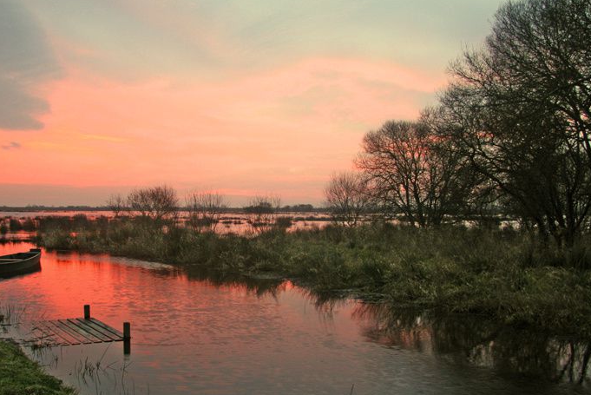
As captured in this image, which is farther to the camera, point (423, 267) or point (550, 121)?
point (423, 267)

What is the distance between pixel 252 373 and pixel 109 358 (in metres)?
2.87

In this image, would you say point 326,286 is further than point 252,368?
Yes

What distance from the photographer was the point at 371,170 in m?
36.7

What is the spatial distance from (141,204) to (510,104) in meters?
32.7

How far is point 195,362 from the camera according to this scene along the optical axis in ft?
31.7

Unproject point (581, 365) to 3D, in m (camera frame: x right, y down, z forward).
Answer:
(5.38, 3.18, 10.12)

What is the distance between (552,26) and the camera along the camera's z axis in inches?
590

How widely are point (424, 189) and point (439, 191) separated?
2907 mm

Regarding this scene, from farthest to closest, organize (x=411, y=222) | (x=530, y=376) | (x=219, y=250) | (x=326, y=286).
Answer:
1. (x=411, y=222)
2. (x=219, y=250)
3. (x=326, y=286)
4. (x=530, y=376)

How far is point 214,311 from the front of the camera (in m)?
15.1

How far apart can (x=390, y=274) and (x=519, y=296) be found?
212 inches

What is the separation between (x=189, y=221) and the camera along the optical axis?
32683 mm

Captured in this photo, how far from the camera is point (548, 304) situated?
41.7ft

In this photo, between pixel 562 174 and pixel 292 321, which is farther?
pixel 562 174

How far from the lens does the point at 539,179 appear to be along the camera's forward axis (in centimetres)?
1736

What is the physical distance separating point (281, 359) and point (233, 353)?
40.4 inches

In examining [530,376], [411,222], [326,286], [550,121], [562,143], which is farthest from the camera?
[411,222]

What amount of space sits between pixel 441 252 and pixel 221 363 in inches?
434

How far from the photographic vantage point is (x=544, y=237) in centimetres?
1783

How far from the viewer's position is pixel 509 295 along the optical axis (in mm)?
13616

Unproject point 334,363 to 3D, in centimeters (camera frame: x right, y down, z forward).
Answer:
(75, 319, 1001)

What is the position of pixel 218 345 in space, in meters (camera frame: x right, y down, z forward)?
(-1.66, 3.19, 11.06)
